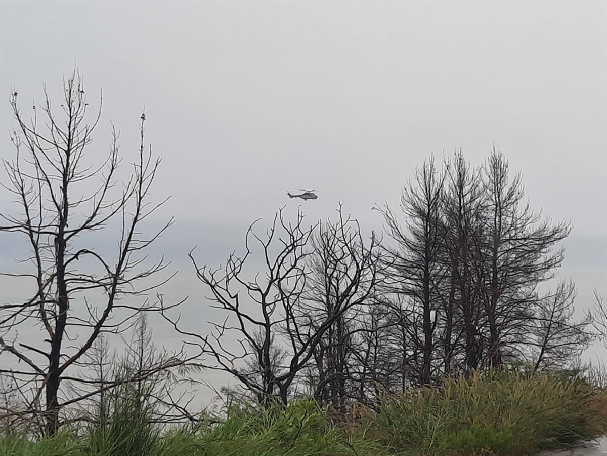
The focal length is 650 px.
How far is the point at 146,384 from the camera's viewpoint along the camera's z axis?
3934 millimetres

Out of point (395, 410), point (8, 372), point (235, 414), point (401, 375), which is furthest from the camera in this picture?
point (401, 375)

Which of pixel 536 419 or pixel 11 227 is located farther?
pixel 11 227

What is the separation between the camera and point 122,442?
11.8 feet

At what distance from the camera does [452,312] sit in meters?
21.6

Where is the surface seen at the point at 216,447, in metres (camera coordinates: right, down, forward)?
(-0.55, 1.38, 4.07)

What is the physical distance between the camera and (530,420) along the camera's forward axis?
6152 mm

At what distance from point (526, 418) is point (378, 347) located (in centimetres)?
1470

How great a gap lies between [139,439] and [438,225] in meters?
20.9

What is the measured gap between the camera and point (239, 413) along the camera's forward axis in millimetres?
4938

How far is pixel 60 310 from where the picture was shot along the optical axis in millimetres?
8750

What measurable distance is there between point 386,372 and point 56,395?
24.4 feet

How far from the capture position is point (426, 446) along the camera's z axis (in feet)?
18.1

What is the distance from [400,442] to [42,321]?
543 centimetres

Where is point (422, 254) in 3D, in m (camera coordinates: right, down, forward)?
(4.29, 0.94, 23.31)

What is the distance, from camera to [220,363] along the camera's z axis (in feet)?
33.4

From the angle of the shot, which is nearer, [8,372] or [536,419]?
[536,419]

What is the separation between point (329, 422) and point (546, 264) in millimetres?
20242

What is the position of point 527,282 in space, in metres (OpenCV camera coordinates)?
(8.01, 1.95, 23.16)

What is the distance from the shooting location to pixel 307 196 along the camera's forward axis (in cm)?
1075

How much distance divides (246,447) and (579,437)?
12.8 ft

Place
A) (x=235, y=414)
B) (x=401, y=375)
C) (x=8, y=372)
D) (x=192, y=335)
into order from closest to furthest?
(x=235, y=414)
(x=8, y=372)
(x=192, y=335)
(x=401, y=375)
